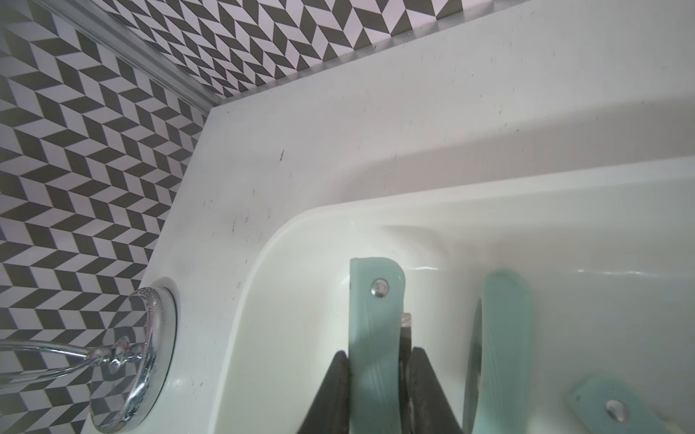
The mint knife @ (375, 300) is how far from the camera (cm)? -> Relative to the camera, the mint knife @ (375, 300) sits at a depth of 8.9 cm.
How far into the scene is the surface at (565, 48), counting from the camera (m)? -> The distance from the camera to the surface at (565, 48) is 0.160 m.
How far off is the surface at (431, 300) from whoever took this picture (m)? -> Along the camera's viewing axis, the surface at (431, 300) is 0.142 m out.
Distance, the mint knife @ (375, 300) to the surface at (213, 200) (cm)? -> The real-world distance between the mint knife @ (375, 300) and the surface at (213, 200) is approximately 30.0 cm.
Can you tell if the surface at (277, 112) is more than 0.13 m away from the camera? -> yes
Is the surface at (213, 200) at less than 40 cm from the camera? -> yes
